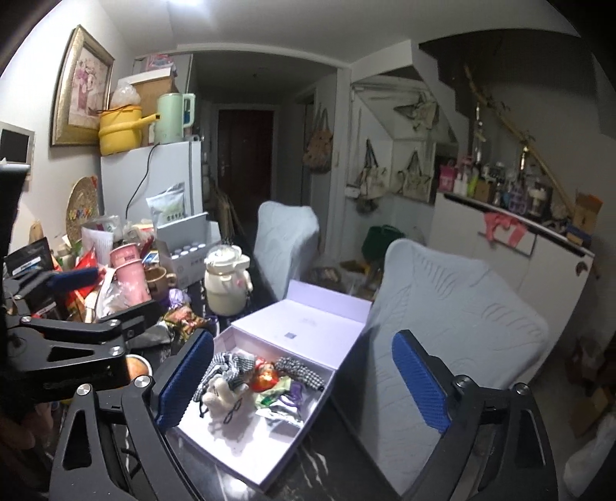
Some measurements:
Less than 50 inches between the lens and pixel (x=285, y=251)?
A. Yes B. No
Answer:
A
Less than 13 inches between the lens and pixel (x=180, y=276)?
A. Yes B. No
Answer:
B
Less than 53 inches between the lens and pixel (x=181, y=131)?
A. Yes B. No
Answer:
A
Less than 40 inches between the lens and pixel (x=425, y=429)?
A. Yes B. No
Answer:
A
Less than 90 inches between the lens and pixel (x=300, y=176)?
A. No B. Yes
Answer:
A
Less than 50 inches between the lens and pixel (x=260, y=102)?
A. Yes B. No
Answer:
B
